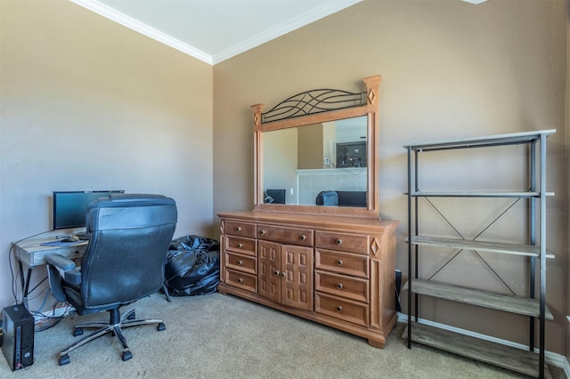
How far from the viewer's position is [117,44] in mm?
2881

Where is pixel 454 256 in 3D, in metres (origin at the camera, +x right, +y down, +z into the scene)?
(1.35, 0.53, 2.09)

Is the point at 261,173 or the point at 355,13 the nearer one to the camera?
the point at 355,13

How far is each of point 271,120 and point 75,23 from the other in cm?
213

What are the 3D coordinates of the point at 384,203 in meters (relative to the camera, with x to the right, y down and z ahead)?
(0.90, 0.13, 2.39)

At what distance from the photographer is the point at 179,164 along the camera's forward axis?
3496mm

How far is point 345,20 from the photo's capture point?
2605 mm

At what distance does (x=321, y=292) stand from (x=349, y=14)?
8.60 ft

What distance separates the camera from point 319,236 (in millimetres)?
2191

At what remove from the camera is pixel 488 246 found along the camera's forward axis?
1.74 m

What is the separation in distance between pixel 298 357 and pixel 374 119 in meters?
1.99

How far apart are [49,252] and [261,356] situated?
1736 millimetres

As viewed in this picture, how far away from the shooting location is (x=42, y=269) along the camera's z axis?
7.89 feet

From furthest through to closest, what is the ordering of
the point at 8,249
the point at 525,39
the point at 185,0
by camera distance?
1. the point at 185,0
2. the point at 8,249
3. the point at 525,39

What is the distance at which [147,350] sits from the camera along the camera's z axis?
1.88 meters

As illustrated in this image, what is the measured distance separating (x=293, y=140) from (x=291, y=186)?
1.70ft

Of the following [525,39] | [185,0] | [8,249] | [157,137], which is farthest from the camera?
[157,137]

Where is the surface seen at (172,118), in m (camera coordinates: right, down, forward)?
(-1.46, -0.92, 3.41)

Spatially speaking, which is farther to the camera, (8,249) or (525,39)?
(8,249)

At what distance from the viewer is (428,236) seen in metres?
2.19

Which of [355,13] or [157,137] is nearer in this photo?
[355,13]

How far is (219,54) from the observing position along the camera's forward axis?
12.2ft

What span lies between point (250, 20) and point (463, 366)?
3651mm
